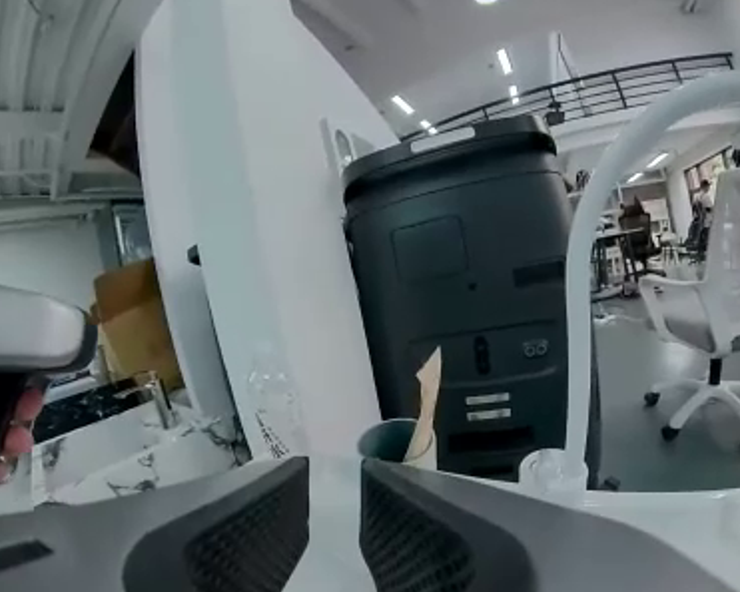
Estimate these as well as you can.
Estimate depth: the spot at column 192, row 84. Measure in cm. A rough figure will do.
Depth: 48 centimetres.
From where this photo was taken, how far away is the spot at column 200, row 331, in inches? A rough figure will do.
Its depth is about 47 inches.
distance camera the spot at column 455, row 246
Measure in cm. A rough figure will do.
I'd say 62 centimetres.
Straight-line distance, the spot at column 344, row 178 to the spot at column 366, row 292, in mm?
Best guess: 262 millimetres.
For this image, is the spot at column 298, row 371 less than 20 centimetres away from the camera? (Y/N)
N
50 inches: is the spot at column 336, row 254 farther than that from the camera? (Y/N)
N
